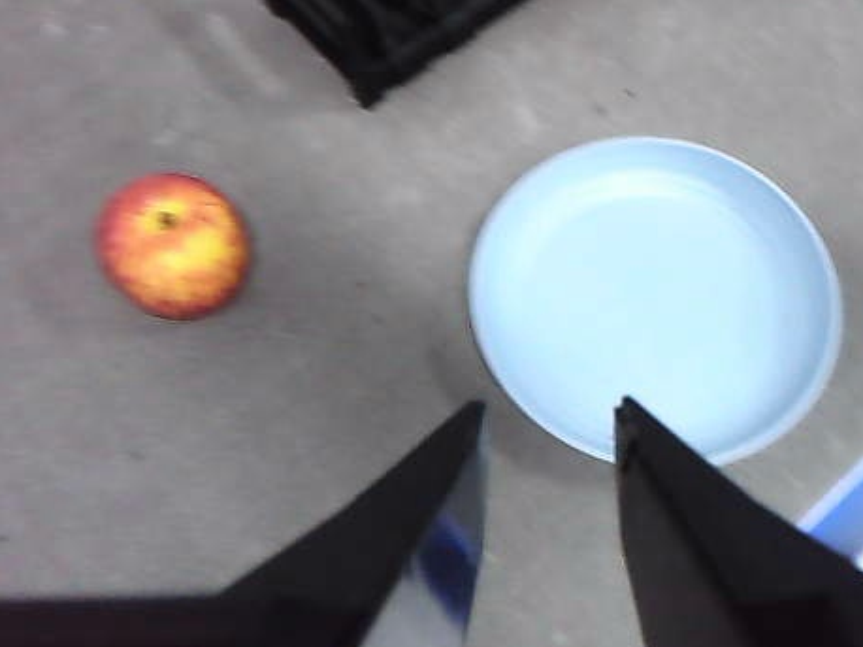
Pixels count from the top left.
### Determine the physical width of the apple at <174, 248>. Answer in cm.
Best guess: 8.1 centimetres.

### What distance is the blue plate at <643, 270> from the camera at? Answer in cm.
Estimated at 49.0 centimetres.

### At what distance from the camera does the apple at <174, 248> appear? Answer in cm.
Looks like 44.2 centimetres.

